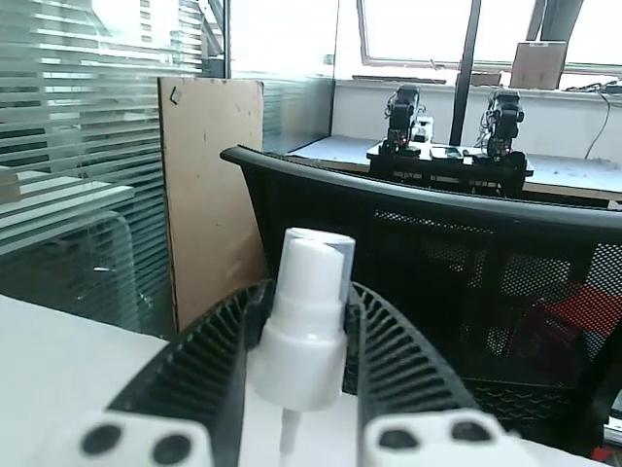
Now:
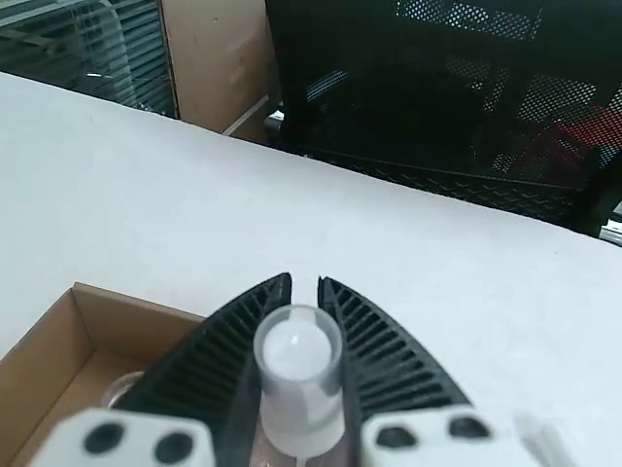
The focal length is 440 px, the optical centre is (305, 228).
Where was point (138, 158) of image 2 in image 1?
hidden
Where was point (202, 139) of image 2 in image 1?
hidden
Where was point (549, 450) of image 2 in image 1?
out of view
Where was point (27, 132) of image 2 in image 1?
[37, 365]
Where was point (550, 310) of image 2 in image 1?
out of view
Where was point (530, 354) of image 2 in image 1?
out of view
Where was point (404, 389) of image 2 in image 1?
on the gripper
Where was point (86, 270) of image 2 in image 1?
out of view
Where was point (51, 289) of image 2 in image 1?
out of view
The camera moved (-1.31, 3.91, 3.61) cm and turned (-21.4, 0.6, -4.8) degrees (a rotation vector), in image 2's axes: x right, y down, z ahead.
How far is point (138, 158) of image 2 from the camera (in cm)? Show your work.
Match in image 1: hidden, so can't triangulate
Estimated depth ≈ 43.9 cm
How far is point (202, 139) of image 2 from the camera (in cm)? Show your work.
Match in image 1: hidden, so can't triangulate
Estimated depth ≈ 47.6 cm
